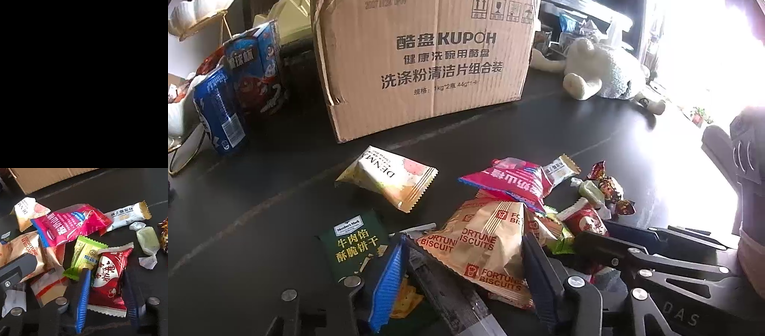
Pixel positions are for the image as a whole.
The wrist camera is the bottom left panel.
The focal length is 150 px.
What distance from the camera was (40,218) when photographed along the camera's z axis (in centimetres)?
16.3

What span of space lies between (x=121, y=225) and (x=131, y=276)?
0.066 meters

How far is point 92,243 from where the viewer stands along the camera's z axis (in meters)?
0.141

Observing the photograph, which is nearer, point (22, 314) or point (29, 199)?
point (22, 314)

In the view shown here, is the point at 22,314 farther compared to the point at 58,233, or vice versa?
the point at 58,233

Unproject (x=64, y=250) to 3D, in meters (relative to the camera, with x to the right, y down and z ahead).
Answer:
(-0.021, -0.002, 0.169)

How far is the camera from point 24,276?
0.129 metres

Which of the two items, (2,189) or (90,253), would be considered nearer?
(90,253)

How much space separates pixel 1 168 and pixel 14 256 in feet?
1.185

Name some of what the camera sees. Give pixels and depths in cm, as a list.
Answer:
- red heart-print packet [111,281]: 11.2 cm
- pale green candy [148,240]: 12.7 cm
- pink packet [73,227]: 14.8 cm
- yellow-green packet [86,256]: 13.8 cm

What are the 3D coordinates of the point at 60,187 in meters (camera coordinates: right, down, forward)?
(-0.043, -0.108, 0.243)

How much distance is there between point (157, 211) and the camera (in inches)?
5.86

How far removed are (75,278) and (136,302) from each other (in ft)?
0.221

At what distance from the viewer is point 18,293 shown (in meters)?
0.151

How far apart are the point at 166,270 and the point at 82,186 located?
0.177 metres

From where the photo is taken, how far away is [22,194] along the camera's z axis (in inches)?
11.44

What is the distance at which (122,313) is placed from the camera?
0.108 metres

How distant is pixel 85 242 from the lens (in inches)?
5.60
